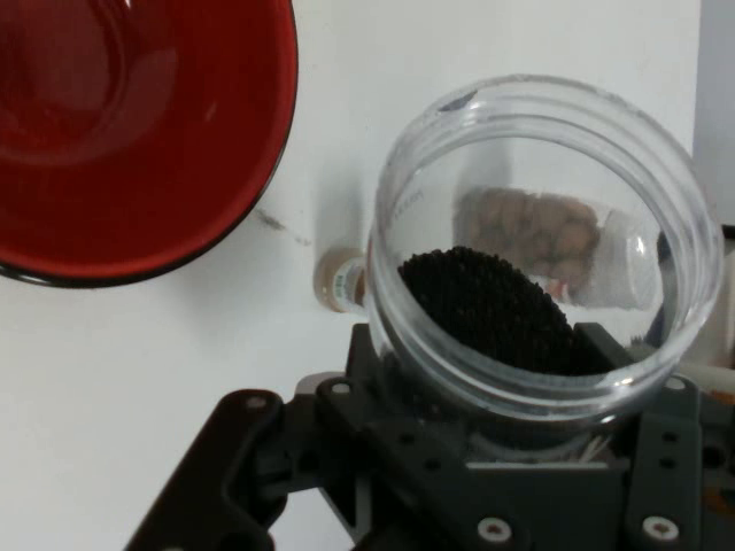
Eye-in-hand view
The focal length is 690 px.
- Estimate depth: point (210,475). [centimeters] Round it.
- It's roughly 11 cm from the lens.
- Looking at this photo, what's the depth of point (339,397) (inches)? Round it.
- It's about 5 in away.
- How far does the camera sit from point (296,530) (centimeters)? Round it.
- It's about 40 cm away.
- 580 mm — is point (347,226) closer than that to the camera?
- yes
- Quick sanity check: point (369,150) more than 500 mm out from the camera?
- no
